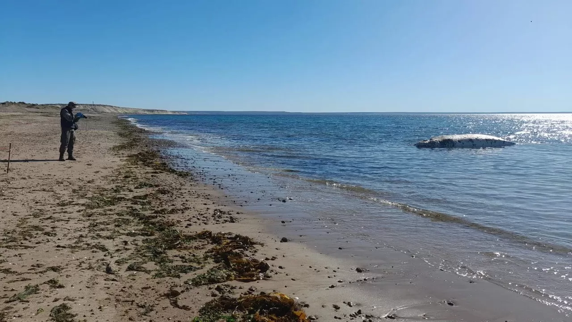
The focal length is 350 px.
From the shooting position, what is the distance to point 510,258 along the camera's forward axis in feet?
19.2

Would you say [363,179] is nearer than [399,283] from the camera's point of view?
No

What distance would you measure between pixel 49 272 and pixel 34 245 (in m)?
1.14

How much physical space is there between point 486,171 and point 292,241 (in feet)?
40.2

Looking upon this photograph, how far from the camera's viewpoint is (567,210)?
880cm

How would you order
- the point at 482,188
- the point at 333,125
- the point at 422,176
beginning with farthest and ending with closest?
1. the point at 333,125
2. the point at 422,176
3. the point at 482,188

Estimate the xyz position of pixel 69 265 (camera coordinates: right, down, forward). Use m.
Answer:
(-2.90, 1.40, 4.67)

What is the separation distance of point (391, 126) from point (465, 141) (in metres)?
41.1

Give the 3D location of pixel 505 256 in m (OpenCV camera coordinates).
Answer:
(3.71, 1.61, 5.91)

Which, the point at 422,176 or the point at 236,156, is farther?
the point at 236,156

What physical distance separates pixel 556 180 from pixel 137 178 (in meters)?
15.1

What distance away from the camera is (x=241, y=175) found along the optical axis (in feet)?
44.6

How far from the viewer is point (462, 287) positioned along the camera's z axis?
15.6 ft

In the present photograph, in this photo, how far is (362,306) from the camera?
4207 mm

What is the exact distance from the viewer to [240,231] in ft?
22.3

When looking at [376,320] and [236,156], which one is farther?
[236,156]

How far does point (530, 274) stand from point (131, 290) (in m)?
5.61

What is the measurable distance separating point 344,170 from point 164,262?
442 inches

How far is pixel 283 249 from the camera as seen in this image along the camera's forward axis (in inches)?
236

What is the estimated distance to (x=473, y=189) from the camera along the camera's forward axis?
11359mm

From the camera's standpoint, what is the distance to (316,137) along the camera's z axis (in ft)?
125

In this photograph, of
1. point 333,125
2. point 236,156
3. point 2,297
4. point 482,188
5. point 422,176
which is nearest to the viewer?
point 2,297

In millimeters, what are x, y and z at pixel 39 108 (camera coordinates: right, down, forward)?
(-53956, -11517, 76625)
